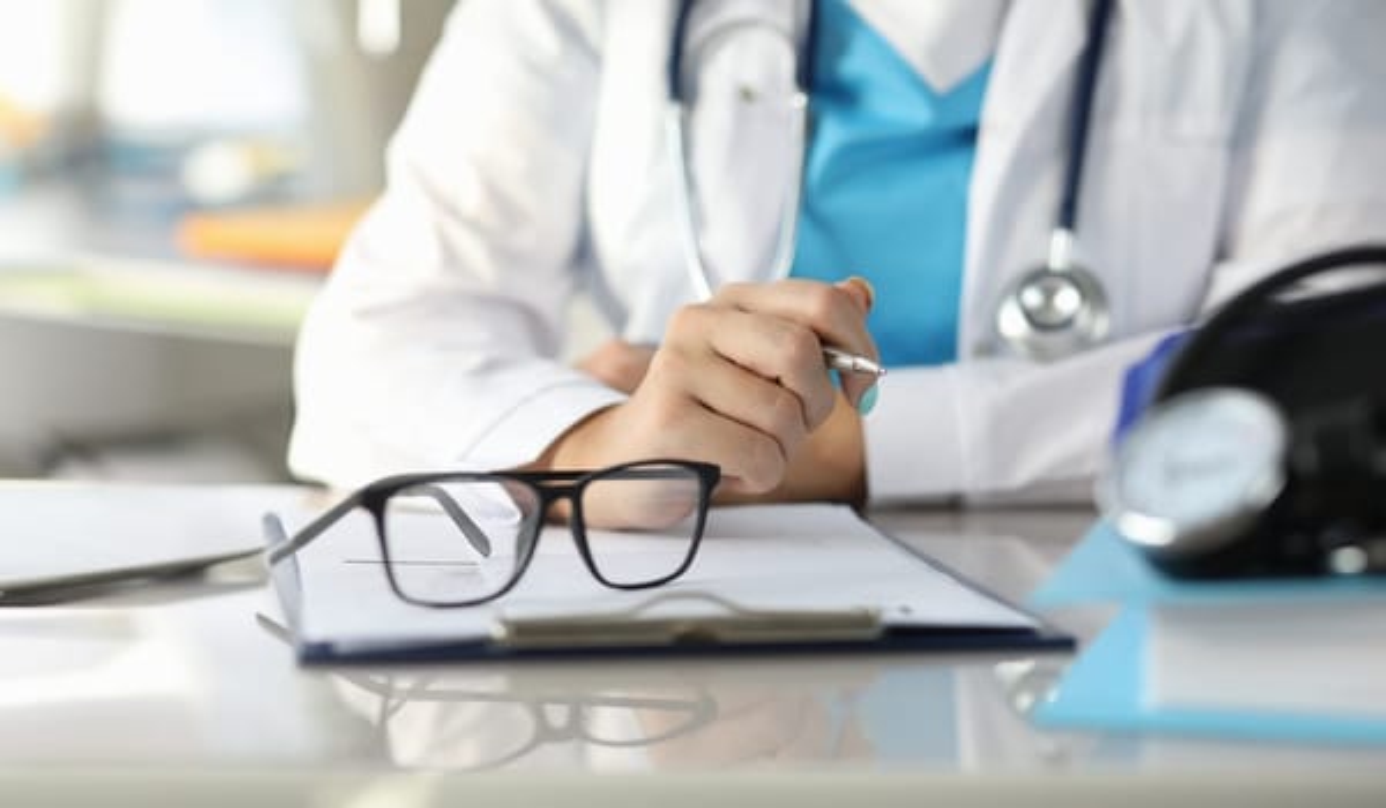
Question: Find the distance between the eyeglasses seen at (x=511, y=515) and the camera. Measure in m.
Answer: ~1.045 m.

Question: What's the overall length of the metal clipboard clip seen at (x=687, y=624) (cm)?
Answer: ~10.9 cm.

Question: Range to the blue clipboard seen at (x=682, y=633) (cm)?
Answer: ~93.3 cm.

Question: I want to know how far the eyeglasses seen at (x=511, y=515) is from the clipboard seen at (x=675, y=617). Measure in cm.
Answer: ~12.2 cm.

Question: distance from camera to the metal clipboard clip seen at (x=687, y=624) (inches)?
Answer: ~36.8 in.

